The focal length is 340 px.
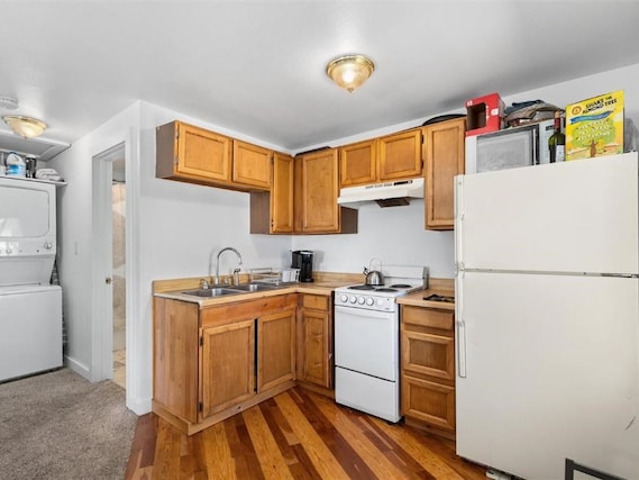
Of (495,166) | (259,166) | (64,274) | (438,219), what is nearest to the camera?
(495,166)

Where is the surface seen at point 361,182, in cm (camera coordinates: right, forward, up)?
(38, 314, 53)

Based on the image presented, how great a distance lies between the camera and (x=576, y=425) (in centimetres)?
168

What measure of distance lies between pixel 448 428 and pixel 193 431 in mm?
1715

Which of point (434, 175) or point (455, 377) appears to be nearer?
point (455, 377)

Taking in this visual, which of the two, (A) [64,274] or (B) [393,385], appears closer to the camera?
(B) [393,385]

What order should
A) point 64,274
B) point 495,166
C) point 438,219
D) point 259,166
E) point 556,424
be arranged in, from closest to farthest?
1. point 556,424
2. point 495,166
3. point 438,219
4. point 259,166
5. point 64,274

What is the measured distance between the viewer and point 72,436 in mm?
2306

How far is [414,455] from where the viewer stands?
2.12 meters

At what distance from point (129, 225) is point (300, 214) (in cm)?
159

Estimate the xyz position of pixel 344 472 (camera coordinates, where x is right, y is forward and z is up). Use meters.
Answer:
(0.14, 1.94, -1.33)

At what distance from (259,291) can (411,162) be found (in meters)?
1.65

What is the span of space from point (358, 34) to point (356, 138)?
5.63ft

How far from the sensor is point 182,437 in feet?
7.47

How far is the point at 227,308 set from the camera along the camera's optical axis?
2.50 meters

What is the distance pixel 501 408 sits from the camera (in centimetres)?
188

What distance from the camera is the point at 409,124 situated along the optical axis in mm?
3131

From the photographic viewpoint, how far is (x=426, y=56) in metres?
2.05

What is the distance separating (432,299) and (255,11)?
2.08m

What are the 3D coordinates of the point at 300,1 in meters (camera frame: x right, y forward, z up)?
(-0.09, 1.57, 1.10)

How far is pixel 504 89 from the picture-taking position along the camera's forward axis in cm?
250

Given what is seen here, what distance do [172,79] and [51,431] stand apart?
2.60m
